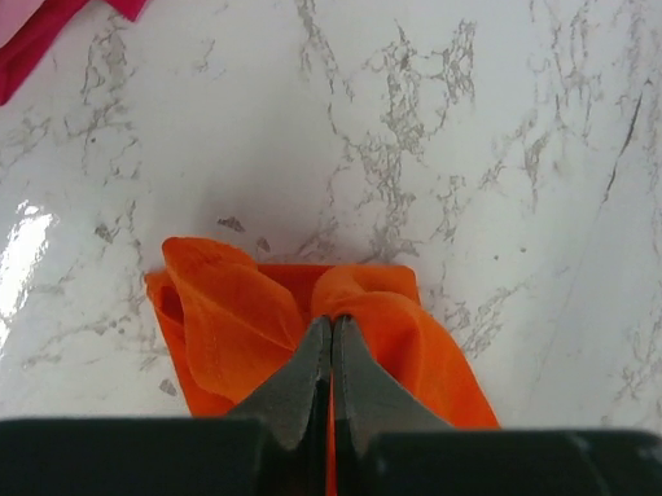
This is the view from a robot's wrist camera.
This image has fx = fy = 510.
I want to know how far the spot at pixel column 289, row 372 is from the camera. (Unit: centimetres) Roughly is fine. Spell it out.
=> ten centimetres
Of the spot at pixel column 73, row 215 and the spot at pixel column 30, row 464, is the latter farther from the camera? True or false?
=> false
Which sits in front relative to the camera, the spot at pixel column 153, row 166 or the spot at pixel column 557, row 167?
=> the spot at pixel column 153, row 166
how far away is the spot at pixel column 498, row 139 from the camera in this shot
(Unit: centimetres) Roughly is fine. Spell it out.
=> thirty-three centimetres
Camera distance of the spot at pixel column 641, row 188? (Unit: centimetres) Roughly is fine. Spell it out.
=> thirty-eight centimetres
Roughly how far is the spot at pixel column 498, row 139 from the spot at pixel column 30, row 464 in the actual scene? (Unit: centimetres) Roughly is fine. Spell it out.
=> thirty-three centimetres
